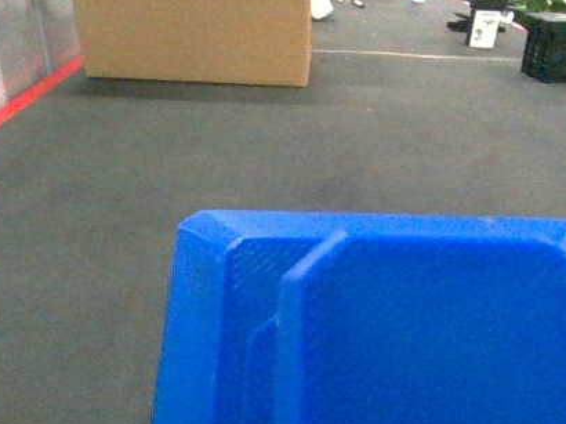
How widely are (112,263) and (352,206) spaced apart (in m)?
0.293

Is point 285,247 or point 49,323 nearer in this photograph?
point 285,247

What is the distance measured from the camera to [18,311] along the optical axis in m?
0.496

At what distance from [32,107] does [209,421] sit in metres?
1.068

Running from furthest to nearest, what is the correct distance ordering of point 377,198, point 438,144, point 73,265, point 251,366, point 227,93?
point 227,93 > point 438,144 > point 377,198 > point 73,265 > point 251,366

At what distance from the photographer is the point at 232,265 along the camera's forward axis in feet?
0.238

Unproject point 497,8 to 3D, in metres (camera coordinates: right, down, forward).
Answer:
(0.577, -0.545, 1.510)

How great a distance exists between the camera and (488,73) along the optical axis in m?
1.333

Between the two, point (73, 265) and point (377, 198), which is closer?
point (73, 265)

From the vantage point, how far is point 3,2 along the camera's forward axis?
104.6 centimetres

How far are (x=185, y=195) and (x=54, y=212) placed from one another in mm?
155

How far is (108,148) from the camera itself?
850mm

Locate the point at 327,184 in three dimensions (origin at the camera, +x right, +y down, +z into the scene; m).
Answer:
(0.060, -0.036, 0.751)

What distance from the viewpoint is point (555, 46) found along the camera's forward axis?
1.238 meters

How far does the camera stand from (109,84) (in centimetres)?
115.0

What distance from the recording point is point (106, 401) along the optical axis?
0.404 metres

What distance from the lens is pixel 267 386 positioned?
64 millimetres

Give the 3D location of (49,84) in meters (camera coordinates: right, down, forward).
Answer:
(-0.470, -0.254, 1.154)

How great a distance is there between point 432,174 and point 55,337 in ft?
1.771

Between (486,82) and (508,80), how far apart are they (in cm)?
6.2

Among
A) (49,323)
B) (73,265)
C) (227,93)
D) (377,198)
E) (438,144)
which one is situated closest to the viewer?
(49,323)

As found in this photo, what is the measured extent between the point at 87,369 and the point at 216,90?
0.784 metres

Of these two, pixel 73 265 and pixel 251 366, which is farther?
pixel 73 265
